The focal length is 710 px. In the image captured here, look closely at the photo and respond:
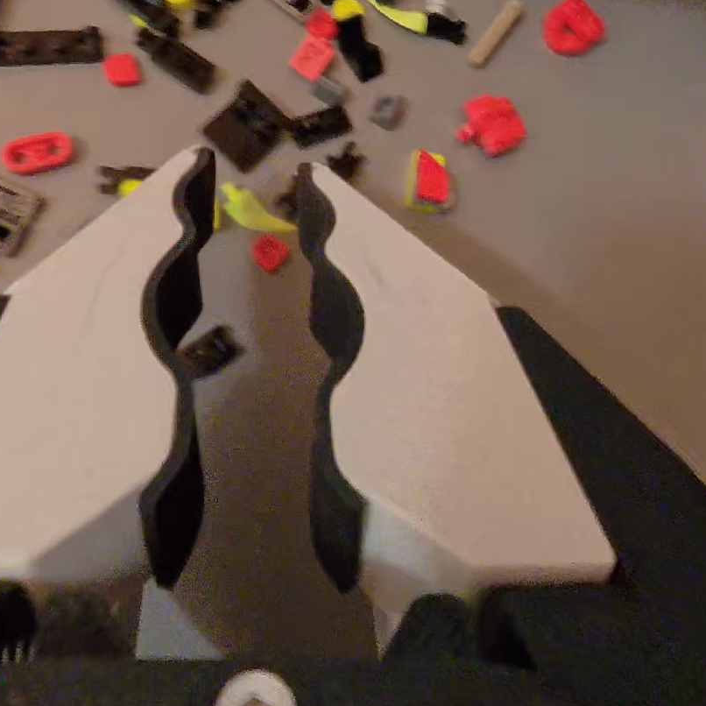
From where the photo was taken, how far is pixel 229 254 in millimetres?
172

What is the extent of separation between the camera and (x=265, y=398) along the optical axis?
17.1 centimetres

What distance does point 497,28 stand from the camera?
7.85 inches

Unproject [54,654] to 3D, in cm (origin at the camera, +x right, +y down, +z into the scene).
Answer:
(-2.5, 2.4, 6.0)

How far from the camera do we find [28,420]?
76 millimetres

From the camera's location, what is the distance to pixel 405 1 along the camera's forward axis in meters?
0.197

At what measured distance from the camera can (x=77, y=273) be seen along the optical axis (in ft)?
0.312

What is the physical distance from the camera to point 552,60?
211mm

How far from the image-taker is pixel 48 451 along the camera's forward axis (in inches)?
2.90

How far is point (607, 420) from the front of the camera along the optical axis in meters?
0.085
